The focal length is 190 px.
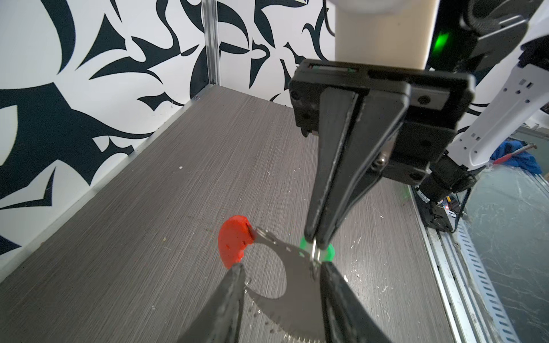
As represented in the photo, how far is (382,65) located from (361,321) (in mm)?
116

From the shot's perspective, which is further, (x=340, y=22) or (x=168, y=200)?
(x=168, y=200)

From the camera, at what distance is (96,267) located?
30.6cm

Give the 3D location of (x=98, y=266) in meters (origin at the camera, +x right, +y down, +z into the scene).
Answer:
(-0.291, 0.152, 0.307)

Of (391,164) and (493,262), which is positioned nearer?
(391,164)

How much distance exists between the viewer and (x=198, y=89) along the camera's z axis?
0.70 meters

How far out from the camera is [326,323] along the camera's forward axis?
0.278 feet

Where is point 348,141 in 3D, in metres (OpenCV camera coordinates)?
(0.035, -0.011, 0.097)

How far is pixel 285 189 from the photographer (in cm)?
47.3

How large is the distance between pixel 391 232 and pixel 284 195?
26.1 centimetres

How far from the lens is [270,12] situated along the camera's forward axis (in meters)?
0.60

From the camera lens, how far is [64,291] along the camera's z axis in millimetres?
281

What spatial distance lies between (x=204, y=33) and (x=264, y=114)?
32.6 centimetres

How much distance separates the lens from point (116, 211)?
36.9cm

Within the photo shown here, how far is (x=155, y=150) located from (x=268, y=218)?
32.9cm

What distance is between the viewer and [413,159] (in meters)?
0.13

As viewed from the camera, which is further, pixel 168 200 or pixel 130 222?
pixel 168 200
